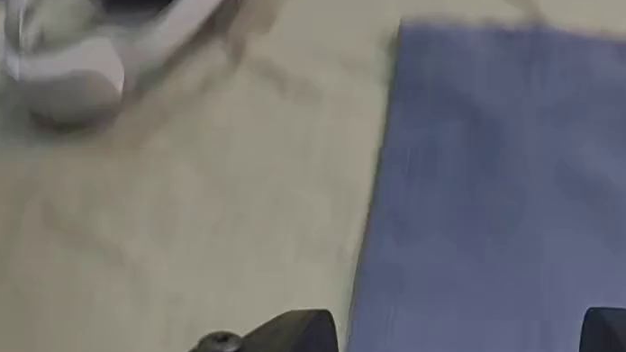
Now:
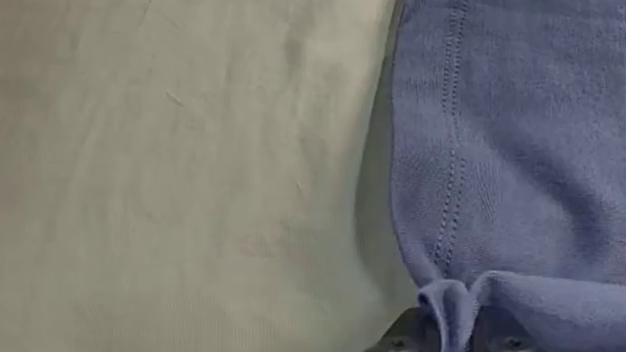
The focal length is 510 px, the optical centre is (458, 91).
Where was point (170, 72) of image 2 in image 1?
out of view
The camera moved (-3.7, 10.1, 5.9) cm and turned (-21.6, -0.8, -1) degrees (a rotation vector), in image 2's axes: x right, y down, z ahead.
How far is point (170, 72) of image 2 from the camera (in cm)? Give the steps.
Match in image 1: out of view, so can't triangulate
Depth by eye ~ 15.3 cm
